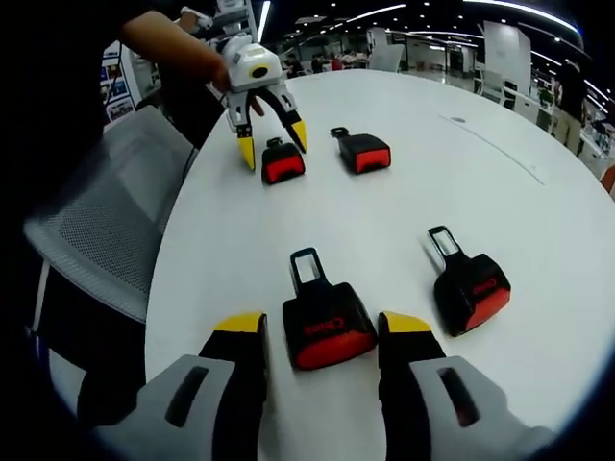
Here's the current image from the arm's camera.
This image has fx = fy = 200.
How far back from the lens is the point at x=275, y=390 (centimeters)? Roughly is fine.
10
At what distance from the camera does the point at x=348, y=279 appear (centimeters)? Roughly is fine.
15
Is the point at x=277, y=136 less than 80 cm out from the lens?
yes
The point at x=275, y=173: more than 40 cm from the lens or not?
no
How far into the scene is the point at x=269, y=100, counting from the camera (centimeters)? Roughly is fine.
26
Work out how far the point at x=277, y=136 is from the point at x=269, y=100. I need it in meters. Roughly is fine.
0.12
